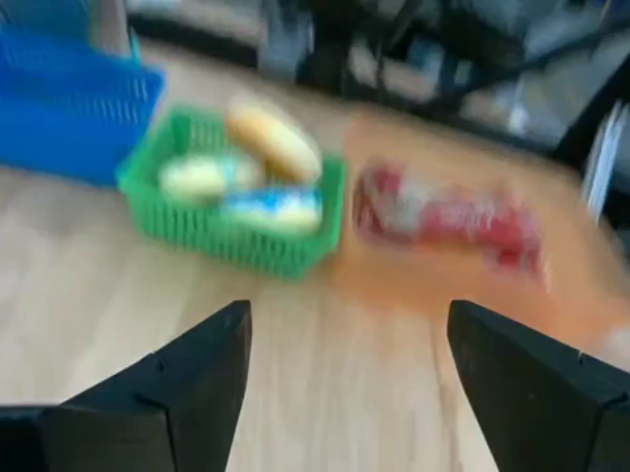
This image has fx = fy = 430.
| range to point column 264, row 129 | 29.4 cm. |
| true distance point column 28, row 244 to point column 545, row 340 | 31.5 cm. |
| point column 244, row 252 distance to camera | 30.8 cm. |
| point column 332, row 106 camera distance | 54.4 cm. |
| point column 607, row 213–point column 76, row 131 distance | 69.0 cm. |
